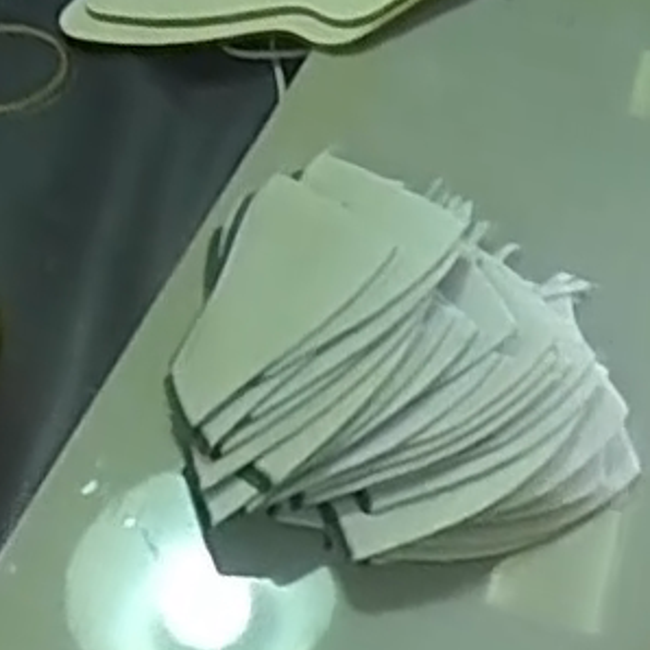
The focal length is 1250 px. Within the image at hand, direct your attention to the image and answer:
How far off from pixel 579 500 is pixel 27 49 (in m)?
0.272

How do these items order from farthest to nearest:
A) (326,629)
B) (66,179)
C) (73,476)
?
1. (66,179)
2. (73,476)
3. (326,629)

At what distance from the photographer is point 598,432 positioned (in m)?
0.317

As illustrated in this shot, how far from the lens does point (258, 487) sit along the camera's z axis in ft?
0.990

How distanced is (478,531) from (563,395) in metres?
0.041

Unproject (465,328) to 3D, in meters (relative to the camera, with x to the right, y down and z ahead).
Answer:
(0.036, 0.001, 0.319)

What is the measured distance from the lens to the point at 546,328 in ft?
1.076

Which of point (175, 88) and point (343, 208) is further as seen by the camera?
point (175, 88)

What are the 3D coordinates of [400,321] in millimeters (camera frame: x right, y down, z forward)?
(19, -1, 315)

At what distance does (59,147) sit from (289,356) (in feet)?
0.528

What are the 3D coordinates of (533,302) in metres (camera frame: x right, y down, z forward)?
(0.057, -0.006, 0.340)

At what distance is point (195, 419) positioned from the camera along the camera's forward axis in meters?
0.316

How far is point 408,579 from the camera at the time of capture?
30.5 cm

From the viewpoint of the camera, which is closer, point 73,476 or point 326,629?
point 326,629

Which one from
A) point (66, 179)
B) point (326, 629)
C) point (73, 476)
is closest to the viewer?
point (326, 629)

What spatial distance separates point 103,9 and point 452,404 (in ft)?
0.782

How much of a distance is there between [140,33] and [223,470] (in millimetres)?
206

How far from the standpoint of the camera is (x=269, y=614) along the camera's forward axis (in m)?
0.306

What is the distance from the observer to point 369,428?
30.1 cm

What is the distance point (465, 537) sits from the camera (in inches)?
12.04

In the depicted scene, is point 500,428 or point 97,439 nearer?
point 500,428

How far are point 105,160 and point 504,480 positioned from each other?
0.197 m

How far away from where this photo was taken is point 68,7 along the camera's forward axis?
47.2 centimetres
